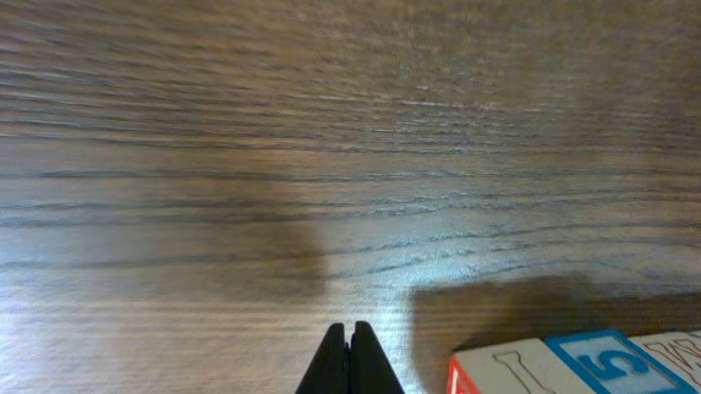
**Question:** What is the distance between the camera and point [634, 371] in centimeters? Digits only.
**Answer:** 11.4

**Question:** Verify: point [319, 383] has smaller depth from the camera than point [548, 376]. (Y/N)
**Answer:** Y

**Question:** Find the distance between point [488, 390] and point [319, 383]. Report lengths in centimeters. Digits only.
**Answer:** 6.3

